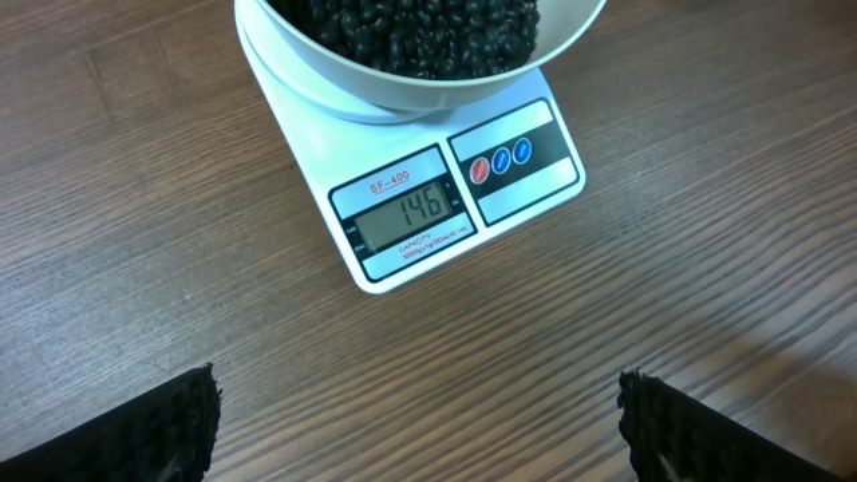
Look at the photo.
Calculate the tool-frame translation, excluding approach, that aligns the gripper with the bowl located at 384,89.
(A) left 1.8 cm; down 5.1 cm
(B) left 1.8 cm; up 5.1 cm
(B)
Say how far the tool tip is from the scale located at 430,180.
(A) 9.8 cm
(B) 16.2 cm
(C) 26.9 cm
(B)
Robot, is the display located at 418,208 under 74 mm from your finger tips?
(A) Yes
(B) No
(B)
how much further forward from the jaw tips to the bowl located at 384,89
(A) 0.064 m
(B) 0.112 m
(B)
